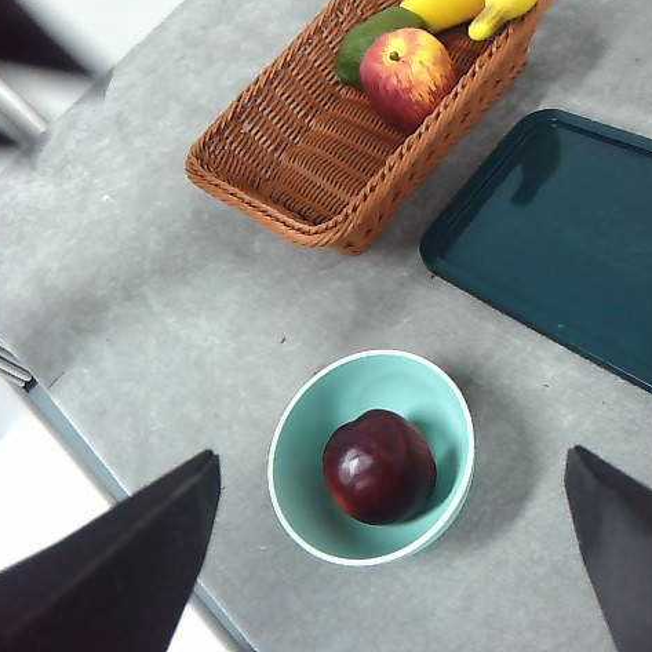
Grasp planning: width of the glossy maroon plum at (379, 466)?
About 6.0 cm.

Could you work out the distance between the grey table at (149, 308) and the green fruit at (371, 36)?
Roughly 29.1 cm in a straight line.

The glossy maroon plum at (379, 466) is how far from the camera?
Close to 31.2 cm.

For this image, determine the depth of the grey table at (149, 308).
It's roughly 53.3 cm from the lens.

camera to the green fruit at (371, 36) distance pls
About 49.8 cm.

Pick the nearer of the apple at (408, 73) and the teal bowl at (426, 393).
Closer: the teal bowl

